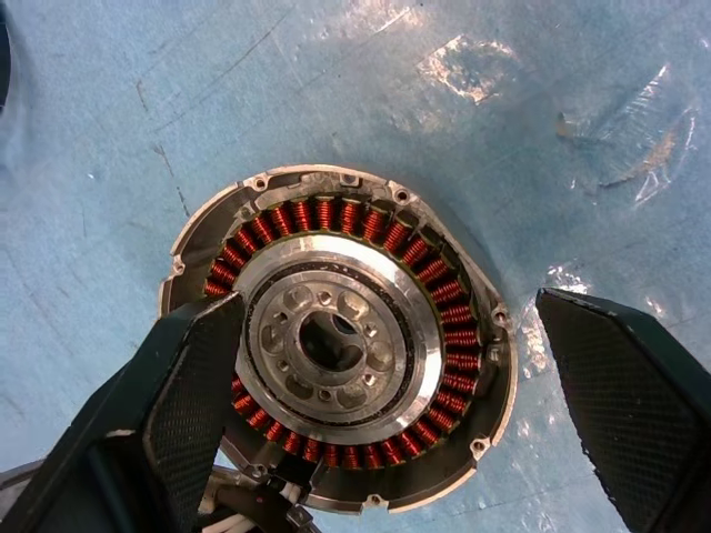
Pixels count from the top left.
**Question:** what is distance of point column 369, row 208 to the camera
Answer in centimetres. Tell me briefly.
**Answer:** The distance between the lens and point column 369, row 208 is 10.7 centimetres.

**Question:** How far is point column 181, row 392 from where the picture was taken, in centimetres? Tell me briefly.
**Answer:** Point column 181, row 392 has a depth from the camera of 6.7 centimetres.

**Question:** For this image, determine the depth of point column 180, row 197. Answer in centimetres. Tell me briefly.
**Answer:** Point column 180, row 197 has a depth from the camera of 14.6 centimetres.

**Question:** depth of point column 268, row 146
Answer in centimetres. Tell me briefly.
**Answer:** Measured from the camera, point column 268, row 146 is 13.2 centimetres away.

